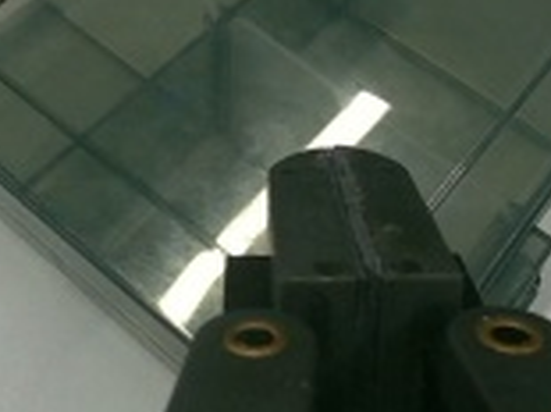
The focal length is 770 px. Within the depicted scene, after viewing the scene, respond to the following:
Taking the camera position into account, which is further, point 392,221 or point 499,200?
point 499,200

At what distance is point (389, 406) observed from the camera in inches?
3.28

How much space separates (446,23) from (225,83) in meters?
0.060

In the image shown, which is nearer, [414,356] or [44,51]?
[414,356]

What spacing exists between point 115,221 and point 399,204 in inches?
1.86

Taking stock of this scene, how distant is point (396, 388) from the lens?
83 mm

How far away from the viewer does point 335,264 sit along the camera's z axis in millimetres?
83

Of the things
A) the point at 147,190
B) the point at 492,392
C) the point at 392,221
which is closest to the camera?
the point at 492,392

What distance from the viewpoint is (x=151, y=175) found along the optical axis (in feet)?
0.410

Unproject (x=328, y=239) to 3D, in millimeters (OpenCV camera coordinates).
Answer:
(6, 4, 88)

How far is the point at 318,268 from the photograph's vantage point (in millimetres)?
82

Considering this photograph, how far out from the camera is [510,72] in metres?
0.170

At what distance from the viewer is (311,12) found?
17.5cm

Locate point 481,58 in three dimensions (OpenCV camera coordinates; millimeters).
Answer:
(47, -34, 173)

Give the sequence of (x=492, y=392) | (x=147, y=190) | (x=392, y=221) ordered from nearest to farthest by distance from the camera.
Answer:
(x=492, y=392)
(x=392, y=221)
(x=147, y=190)

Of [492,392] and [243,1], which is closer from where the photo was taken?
[492,392]

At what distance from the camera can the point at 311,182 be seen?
0.347 feet

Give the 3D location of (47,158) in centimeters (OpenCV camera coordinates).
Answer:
(-3.7, -0.8, 12.4)

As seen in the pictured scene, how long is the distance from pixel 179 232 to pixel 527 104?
6.3 cm

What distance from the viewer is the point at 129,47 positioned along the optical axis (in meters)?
0.135

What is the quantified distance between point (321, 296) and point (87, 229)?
0.169 ft

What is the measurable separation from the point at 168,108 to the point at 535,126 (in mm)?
62

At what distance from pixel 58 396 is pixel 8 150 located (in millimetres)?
52
